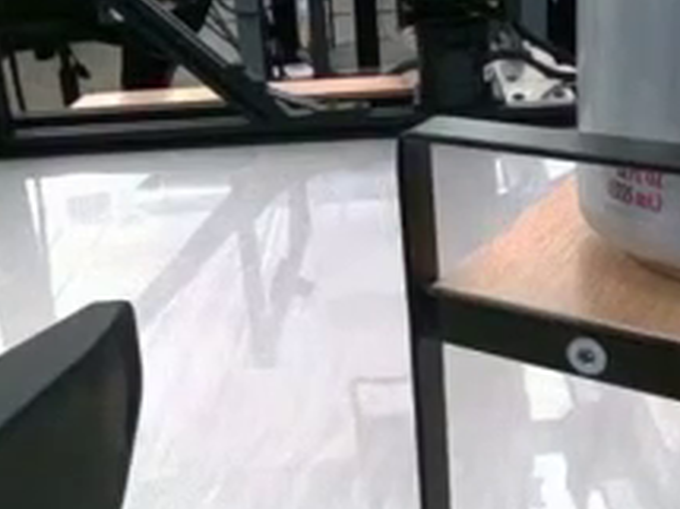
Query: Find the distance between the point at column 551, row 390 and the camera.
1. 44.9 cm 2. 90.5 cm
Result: 1
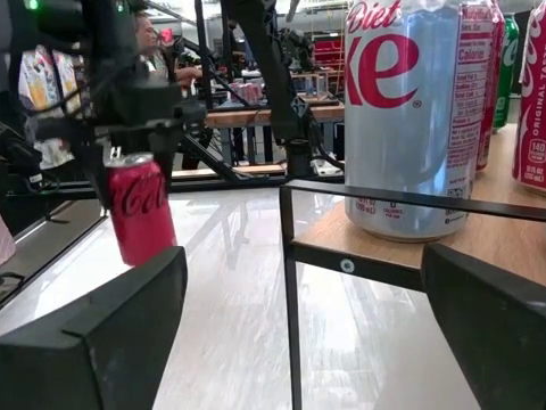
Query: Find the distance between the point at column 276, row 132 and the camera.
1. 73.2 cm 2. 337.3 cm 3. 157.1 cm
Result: 1
